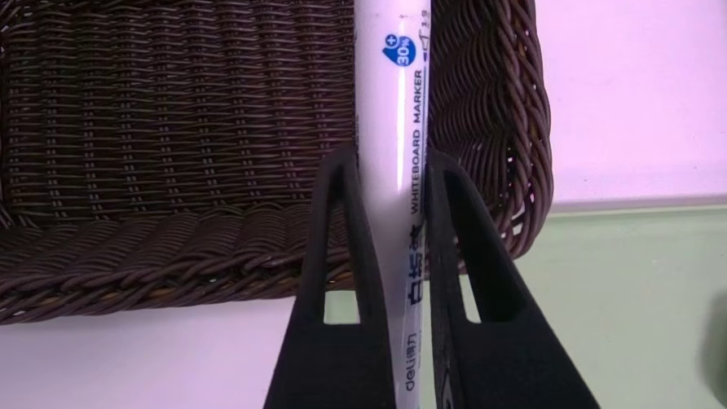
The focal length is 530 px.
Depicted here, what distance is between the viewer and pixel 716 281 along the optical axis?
29.7cm

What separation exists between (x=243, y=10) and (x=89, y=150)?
4.60 inches

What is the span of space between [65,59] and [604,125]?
316 millimetres

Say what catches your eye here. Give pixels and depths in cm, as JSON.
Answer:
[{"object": "marker", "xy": [394, 127], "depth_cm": 12.2}, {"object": "tray", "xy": [646, 267], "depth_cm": 29.7}]

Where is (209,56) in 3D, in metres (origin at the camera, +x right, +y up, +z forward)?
(-0.088, 0.085, 0.295)

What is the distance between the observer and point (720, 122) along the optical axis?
0.314m

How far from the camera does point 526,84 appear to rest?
0.199 m

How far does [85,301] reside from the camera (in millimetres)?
189

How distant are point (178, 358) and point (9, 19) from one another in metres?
0.213

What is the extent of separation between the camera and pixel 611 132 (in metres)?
0.312

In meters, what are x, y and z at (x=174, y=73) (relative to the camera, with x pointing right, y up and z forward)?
(-0.108, 0.074, 0.293)

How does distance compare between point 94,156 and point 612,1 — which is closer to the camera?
point 94,156

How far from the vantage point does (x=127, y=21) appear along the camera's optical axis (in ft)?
0.969

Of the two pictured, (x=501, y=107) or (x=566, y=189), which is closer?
(x=501, y=107)

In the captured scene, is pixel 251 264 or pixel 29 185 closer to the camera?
pixel 251 264

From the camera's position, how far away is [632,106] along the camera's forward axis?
0.315 m

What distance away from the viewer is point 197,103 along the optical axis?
29.0 centimetres

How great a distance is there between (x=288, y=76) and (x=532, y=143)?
152 millimetres
